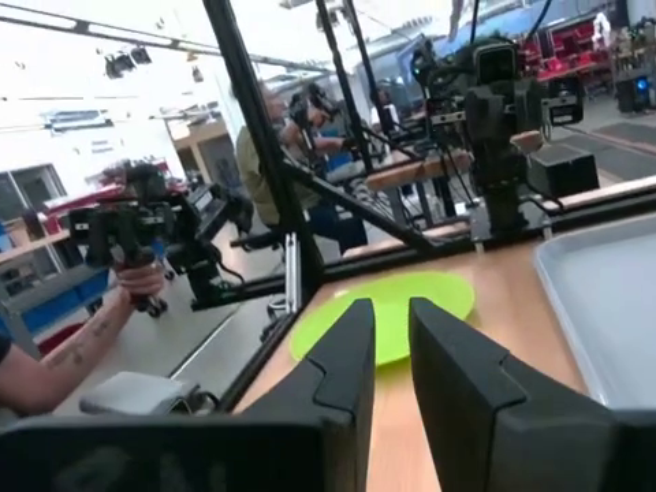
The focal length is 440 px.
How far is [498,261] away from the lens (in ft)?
2.100

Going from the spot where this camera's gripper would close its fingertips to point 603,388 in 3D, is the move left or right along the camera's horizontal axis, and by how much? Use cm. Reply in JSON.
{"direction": "right", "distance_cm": 18.3}

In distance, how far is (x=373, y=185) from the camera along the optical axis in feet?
6.613

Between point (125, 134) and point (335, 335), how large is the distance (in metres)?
5.465

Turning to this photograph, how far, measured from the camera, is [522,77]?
537 millimetres

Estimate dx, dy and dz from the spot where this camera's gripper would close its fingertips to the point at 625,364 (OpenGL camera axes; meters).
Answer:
(0.227, -0.079, -0.238)

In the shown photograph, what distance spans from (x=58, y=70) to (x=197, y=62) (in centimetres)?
138.2

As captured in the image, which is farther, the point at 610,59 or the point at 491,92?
the point at 610,59

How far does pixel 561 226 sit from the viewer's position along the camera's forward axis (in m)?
0.663

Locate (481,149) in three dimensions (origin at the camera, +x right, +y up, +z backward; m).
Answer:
(0.231, 0.144, -0.649)

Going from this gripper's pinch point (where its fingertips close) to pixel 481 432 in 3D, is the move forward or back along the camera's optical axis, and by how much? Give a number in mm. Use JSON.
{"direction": "back", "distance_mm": 46}

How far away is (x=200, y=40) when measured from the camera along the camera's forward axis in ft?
16.015

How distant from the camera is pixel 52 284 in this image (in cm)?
331.3

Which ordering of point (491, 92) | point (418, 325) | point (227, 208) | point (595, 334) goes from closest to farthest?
point (418, 325) → point (595, 334) → point (491, 92) → point (227, 208)

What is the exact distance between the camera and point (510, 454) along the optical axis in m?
0.054

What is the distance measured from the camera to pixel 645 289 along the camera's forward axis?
442 millimetres

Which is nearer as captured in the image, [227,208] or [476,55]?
[476,55]

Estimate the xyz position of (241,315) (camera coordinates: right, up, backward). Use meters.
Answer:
(-0.619, -0.497, -3.240)

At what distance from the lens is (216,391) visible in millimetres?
544

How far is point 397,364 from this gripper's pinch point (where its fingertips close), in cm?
38.2

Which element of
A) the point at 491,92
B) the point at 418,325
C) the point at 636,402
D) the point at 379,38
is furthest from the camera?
the point at 379,38

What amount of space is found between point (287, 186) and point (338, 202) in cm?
9.4

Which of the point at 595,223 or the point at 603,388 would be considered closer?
the point at 603,388

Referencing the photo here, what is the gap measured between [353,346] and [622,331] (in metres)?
0.415

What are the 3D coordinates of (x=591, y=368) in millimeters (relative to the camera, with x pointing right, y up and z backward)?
(202, -94, -326)

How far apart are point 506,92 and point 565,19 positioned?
535.0 centimetres

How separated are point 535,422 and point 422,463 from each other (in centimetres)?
30.6
